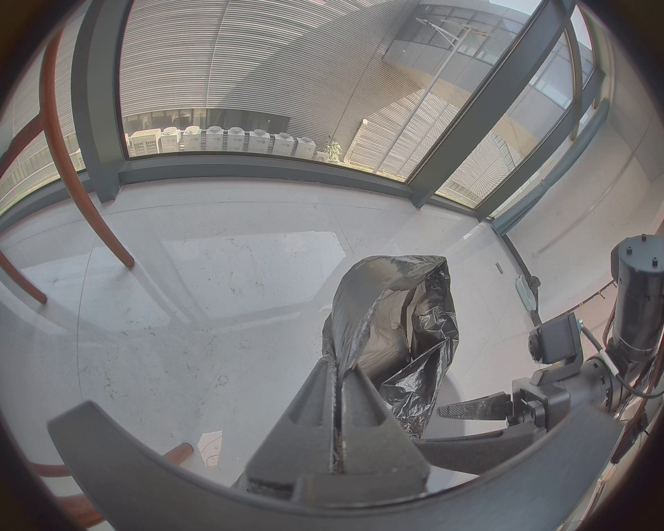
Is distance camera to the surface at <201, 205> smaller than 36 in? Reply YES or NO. YES
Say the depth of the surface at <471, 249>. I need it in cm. 114.6 cm
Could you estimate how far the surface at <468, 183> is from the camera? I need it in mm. 1259 mm
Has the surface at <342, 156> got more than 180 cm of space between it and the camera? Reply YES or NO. NO
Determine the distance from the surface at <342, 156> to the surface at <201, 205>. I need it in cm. 62.1 cm
